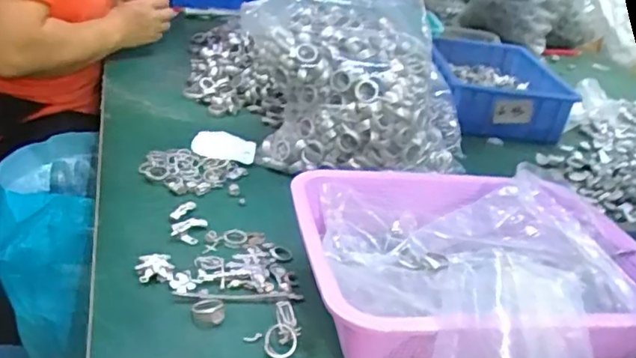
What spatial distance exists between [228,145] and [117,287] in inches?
11.87

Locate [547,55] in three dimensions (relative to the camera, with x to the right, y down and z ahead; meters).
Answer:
(0.546, -0.293, 1.383)

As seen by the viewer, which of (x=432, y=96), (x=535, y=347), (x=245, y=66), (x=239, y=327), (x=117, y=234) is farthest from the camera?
(x=245, y=66)

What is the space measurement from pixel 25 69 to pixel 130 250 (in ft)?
1.586

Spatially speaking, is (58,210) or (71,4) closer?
(58,210)

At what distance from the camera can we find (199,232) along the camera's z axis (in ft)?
1.884

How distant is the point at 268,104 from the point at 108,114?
0.235m

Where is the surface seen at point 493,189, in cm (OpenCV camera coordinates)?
(17.7, 1.0, 58.6)

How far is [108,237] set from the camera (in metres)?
0.551

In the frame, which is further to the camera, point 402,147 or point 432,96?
point 432,96

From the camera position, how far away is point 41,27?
0.794 m

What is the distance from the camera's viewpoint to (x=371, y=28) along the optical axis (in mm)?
707

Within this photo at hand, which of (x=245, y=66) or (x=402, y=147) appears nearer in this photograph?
(x=402, y=147)

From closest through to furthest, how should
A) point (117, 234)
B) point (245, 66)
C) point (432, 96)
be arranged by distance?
point (117, 234) → point (432, 96) → point (245, 66)

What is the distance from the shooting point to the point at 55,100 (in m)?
0.991

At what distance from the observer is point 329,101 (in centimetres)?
66.7

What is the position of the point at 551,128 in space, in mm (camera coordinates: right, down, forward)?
(374, -81, 931)

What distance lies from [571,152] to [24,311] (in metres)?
0.808

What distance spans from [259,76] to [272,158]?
238 mm

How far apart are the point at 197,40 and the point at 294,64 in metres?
0.504

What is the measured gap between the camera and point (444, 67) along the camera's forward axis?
102.6 centimetres

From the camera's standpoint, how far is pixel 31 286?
27.96 inches

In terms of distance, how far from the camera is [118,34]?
3.168 ft
